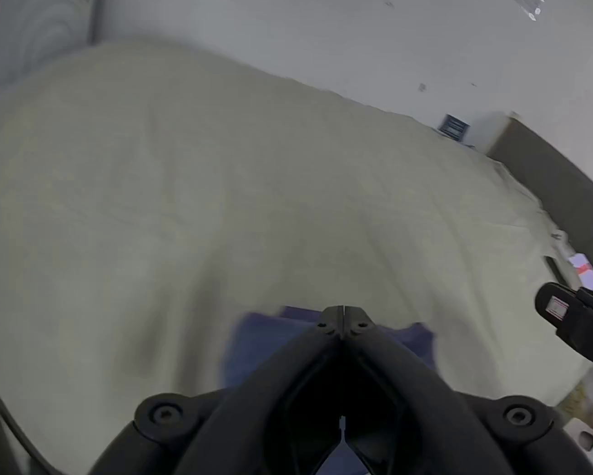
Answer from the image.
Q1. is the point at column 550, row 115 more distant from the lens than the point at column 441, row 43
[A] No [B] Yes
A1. B

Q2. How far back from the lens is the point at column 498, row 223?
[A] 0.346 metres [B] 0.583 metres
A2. B

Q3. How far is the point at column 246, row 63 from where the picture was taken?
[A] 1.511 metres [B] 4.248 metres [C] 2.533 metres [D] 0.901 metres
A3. D

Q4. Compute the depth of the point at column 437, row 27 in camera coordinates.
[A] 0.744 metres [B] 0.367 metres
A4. A

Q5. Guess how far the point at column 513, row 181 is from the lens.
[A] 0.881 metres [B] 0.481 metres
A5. A

